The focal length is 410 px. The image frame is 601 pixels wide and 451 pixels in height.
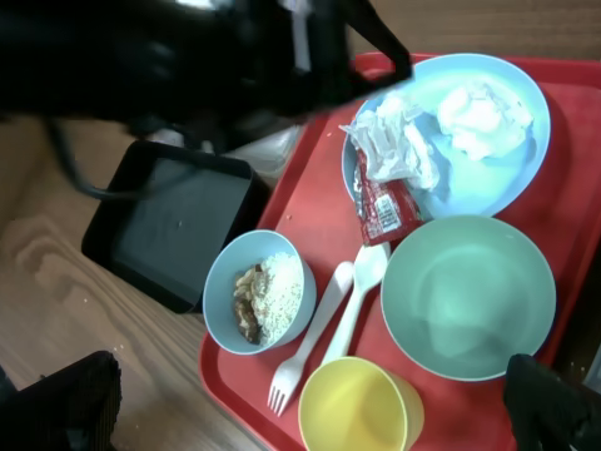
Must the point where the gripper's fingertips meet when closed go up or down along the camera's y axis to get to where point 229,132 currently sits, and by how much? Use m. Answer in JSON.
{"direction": "up", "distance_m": 0.082}

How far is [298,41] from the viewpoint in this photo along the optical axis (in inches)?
7.08

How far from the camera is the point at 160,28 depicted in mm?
169

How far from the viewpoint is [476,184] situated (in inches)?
13.90

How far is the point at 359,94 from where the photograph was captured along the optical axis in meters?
0.184

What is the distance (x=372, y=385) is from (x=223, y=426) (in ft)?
0.583

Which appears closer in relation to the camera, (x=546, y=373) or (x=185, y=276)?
(x=546, y=373)

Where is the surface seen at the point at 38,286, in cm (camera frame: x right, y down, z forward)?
(-44.1, 10.2, 69.0)

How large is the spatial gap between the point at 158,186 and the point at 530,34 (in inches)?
19.57

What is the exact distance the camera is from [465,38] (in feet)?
1.360

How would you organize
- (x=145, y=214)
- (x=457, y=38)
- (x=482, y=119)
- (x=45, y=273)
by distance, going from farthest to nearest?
(x=45, y=273) > (x=145, y=214) > (x=457, y=38) > (x=482, y=119)

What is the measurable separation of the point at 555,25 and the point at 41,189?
87.3cm

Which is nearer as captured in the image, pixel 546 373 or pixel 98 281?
pixel 546 373

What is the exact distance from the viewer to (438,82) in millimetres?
401

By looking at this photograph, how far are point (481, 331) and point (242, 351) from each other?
0.208m

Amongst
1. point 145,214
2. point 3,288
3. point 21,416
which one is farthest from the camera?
point 3,288

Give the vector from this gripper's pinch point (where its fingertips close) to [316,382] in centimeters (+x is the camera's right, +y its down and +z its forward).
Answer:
(0.9, 7.6, 19.2)

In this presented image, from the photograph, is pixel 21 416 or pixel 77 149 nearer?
pixel 21 416

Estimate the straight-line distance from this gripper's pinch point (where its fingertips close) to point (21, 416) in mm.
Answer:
55

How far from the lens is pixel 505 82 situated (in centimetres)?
35.7

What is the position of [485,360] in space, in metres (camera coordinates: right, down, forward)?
(0.138, 0.100, 0.297)

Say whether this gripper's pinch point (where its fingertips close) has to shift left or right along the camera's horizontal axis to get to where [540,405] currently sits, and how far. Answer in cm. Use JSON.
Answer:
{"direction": "right", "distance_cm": 4.6}

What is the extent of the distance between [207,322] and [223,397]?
0.080m

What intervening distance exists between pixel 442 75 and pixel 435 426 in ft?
1.049

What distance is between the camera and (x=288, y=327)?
1.162 feet

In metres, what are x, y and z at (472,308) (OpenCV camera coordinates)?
(0.138, 0.067, 0.320)

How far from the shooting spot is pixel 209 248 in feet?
1.642
